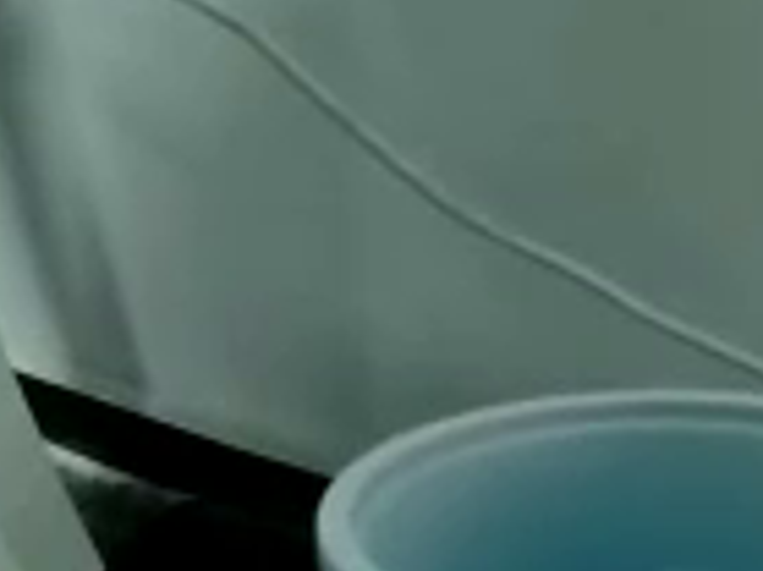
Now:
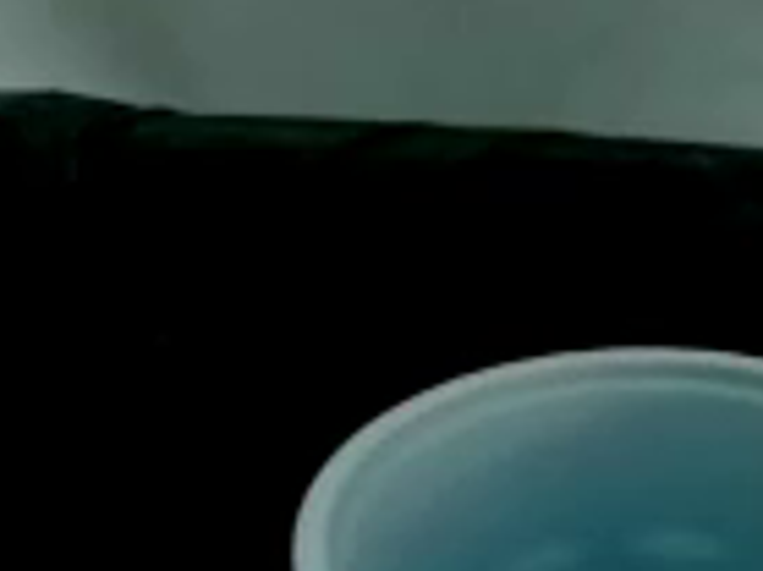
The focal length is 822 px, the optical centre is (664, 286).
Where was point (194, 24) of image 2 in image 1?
[381, 409]
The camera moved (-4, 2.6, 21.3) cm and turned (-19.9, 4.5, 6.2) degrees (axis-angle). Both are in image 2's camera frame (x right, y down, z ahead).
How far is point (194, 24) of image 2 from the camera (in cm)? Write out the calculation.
In image 1: (381, 409)
Lens distortion: too large to triangulate
Depth ~ 29.5 cm
